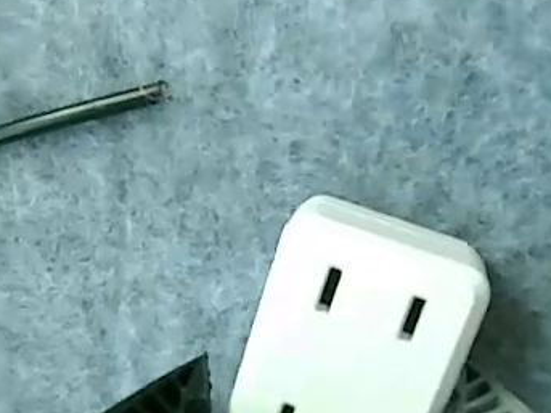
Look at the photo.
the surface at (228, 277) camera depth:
12.2 cm
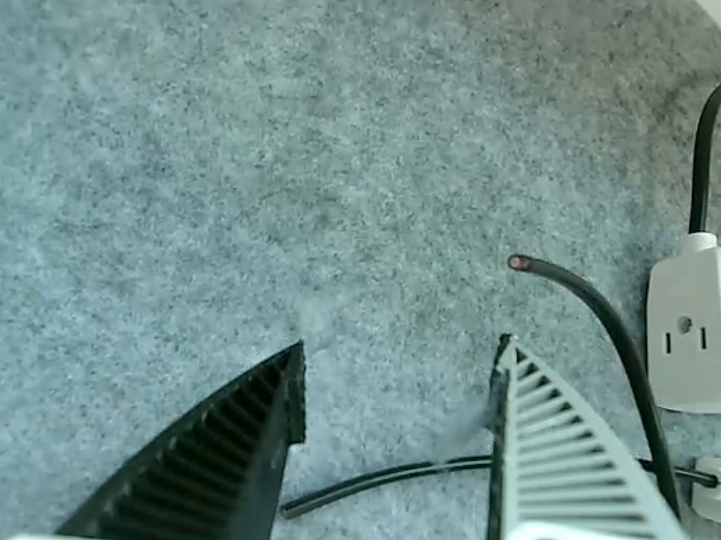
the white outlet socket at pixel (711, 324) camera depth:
19.0 cm
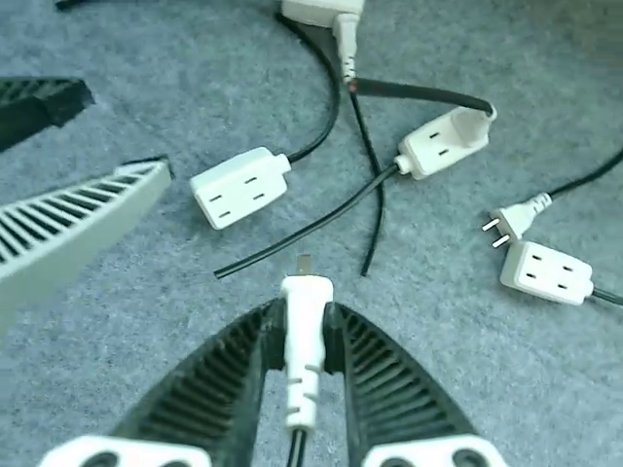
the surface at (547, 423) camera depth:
28.4 cm
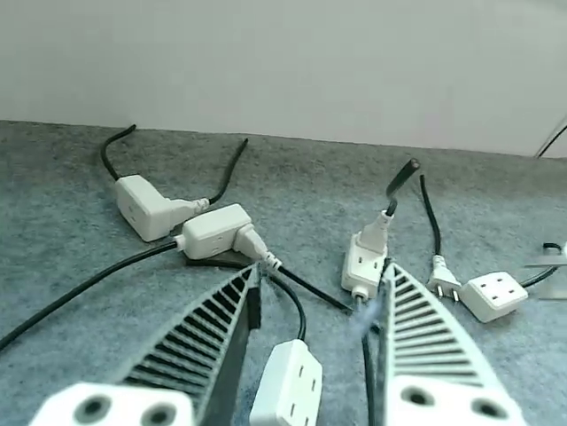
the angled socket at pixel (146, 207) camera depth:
27.6 cm
